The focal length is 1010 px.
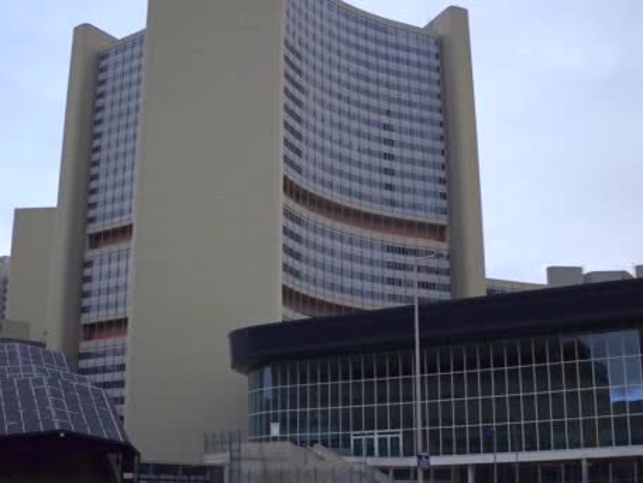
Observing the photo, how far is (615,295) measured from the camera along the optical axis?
2664 inches

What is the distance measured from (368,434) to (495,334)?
13.6 metres

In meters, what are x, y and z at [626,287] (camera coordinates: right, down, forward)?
(20.29, 3.05, 67.24)

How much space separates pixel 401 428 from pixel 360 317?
9.09 metres

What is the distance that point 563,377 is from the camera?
232ft

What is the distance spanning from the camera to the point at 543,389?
2799 inches

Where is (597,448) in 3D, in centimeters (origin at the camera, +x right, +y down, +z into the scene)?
(1872, 1403, 6867)

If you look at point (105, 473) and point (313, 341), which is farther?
point (313, 341)

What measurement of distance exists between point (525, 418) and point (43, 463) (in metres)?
33.1

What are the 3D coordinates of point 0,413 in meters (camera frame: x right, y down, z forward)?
(-20.25, 10.82, 63.64)

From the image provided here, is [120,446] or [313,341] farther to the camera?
[313,341]

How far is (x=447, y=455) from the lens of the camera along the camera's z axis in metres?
74.9

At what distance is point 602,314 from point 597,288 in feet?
5.74

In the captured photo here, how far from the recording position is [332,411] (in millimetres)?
79943

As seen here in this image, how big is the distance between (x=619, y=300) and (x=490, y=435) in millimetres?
13748

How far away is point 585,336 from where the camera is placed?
7042 centimetres

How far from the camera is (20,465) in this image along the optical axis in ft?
213

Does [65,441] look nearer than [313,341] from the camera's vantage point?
Yes

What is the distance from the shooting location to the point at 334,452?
76194 mm

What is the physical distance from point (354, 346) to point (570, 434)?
17.4 meters

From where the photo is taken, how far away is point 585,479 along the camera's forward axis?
69.1 m
